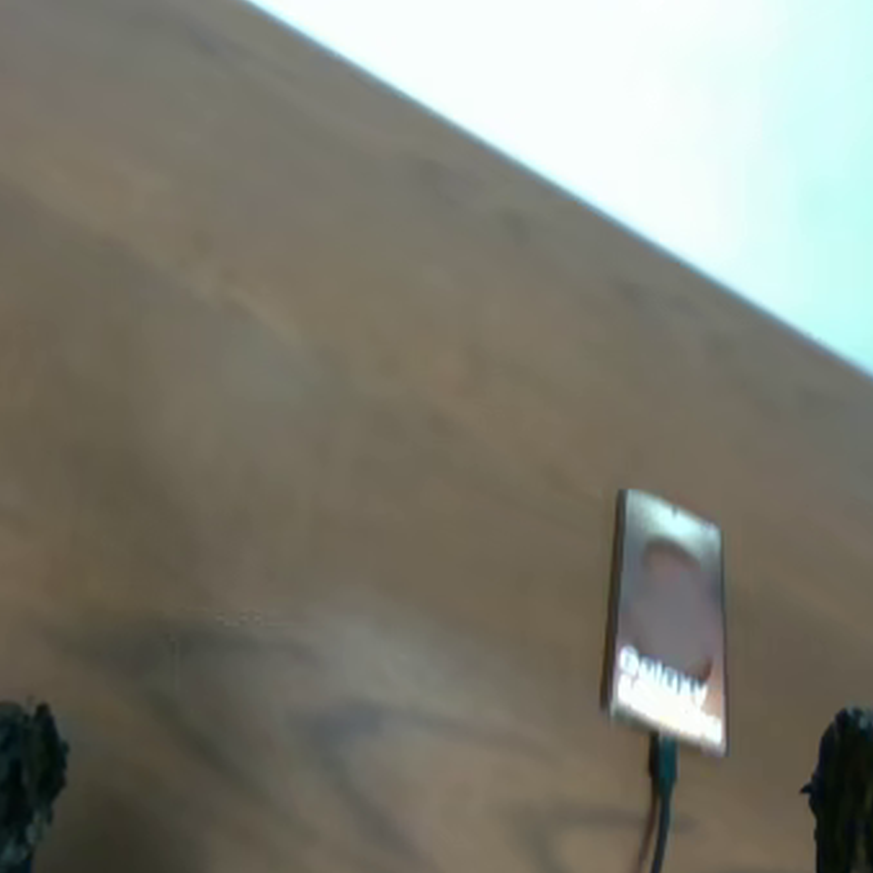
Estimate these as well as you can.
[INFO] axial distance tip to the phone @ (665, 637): 0.324 metres
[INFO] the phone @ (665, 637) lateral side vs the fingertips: right
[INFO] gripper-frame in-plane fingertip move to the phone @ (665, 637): right by 0.132 metres; down by 0.237 metres
